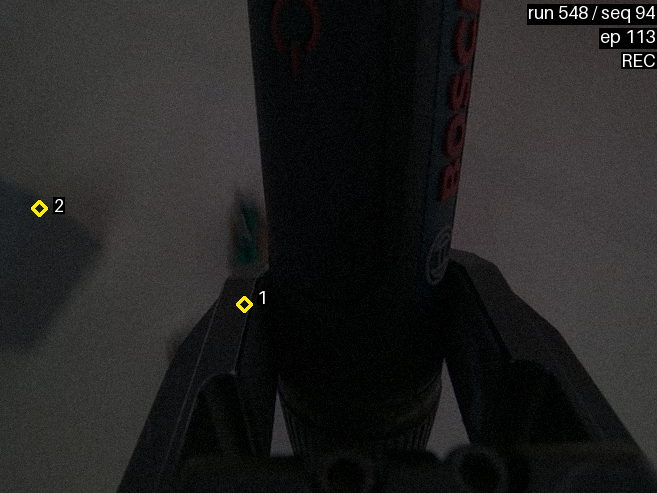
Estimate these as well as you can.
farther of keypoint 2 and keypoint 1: keypoint 2
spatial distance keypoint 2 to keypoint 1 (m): 0.17
